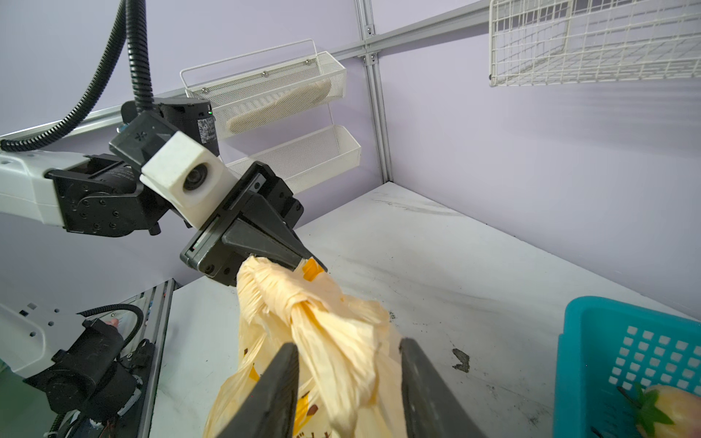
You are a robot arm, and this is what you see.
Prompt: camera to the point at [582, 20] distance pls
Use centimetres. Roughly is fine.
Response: The camera is 31 centimetres from the point at [582, 20].

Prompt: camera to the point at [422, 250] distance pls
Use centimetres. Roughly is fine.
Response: The camera is 54 centimetres from the point at [422, 250].

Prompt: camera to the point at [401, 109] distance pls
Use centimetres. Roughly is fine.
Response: The camera is 70 centimetres from the point at [401, 109].

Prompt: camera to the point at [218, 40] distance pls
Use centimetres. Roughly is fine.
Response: The camera is 55 centimetres from the point at [218, 40].

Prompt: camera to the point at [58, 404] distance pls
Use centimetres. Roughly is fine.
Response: The camera is 34 centimetres from the point at [58, 404].

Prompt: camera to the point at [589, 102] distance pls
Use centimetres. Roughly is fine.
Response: The camera is 35 centimetres from the point at [589, 102].

